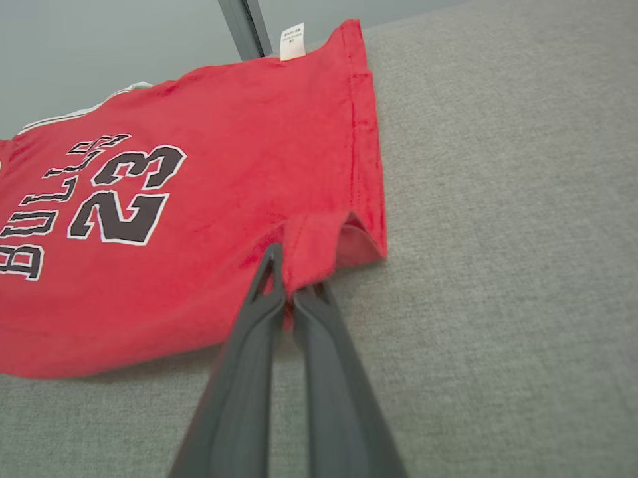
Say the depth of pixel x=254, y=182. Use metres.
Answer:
0.199
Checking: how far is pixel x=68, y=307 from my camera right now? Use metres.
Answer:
0.173
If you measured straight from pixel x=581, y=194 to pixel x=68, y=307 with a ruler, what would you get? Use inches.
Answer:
10.8
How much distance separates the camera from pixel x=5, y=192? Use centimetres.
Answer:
26.2
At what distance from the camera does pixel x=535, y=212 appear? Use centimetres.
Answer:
15.6
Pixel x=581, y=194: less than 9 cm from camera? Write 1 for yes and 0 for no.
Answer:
0
